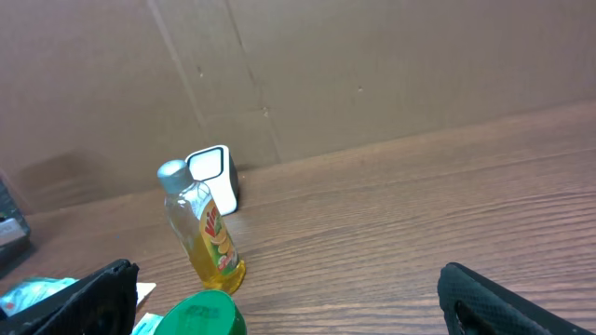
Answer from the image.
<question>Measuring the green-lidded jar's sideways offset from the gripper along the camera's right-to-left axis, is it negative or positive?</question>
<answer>Positive.</answer>
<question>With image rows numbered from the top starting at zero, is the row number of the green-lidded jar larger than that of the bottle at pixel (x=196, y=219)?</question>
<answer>Yes.</answer>
